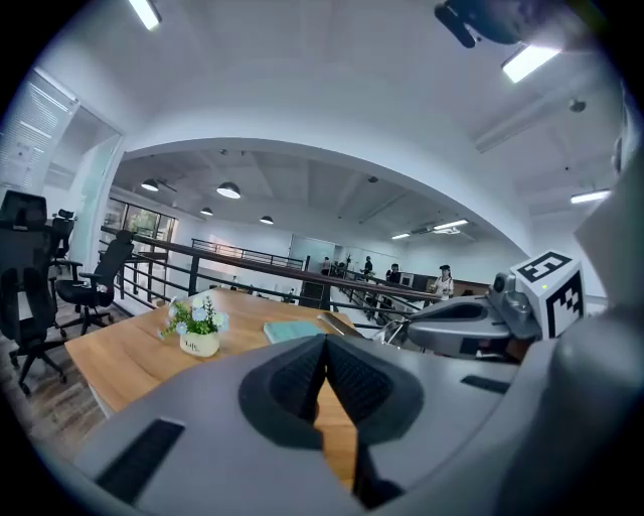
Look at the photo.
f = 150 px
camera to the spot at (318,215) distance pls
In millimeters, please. 5962 millimeters
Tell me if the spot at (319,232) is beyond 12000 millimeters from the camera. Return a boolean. false
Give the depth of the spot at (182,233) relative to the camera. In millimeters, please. 4996 millimeters
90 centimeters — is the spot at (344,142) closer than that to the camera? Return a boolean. false
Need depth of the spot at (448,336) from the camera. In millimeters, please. 107 millimeters
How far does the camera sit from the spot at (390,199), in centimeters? 418.0 centimeters
